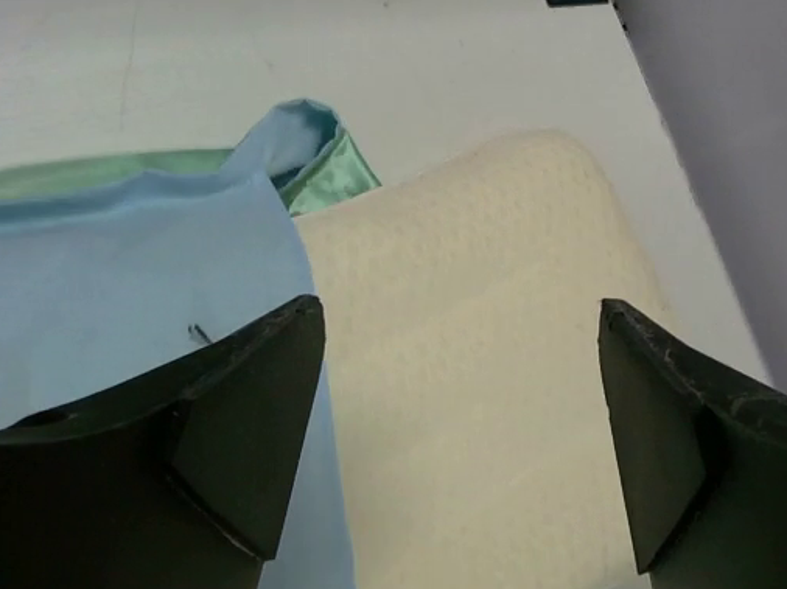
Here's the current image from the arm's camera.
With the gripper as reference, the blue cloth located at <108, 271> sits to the left.
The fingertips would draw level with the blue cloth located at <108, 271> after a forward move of 0.101 meters.
